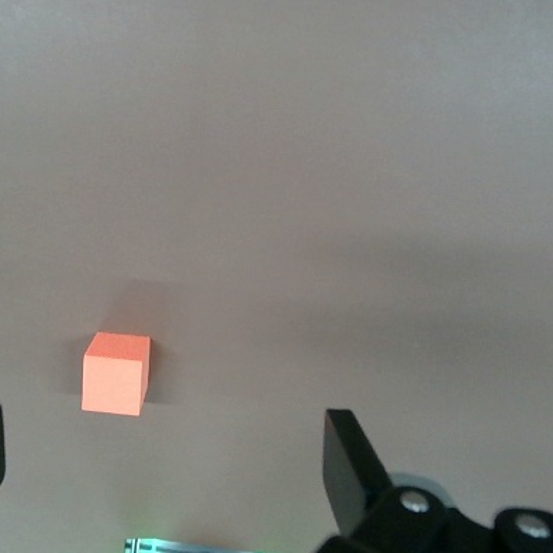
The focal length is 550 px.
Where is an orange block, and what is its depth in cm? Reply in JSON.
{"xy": [114, 362], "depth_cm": 55.2}
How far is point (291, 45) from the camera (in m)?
0.527
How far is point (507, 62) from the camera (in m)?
0.524
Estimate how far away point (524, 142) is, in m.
0.540
